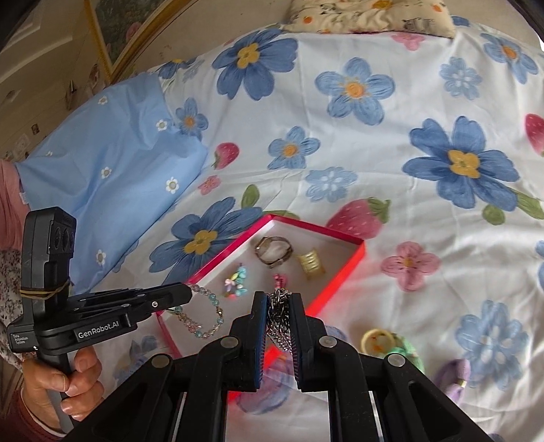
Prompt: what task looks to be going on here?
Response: Someone seems to be using a hand-held gripper to sort small accessories into or out of a tray on a bed.

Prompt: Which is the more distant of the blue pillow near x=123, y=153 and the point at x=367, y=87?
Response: the blue pillow near x=123, y=153

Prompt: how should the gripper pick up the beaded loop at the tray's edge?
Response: Pinch gently, don't snag the beads.

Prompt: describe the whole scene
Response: A bed is covered in a white sheet with blue and pink flowers, with pillows behind. A red-rimmed tray with a pale inside sits on it holding small accessories, and a few colorful loops lie on the sheet to the right. Black gripper fingers reach in from the bottom, and a hand holds a black device on the left.

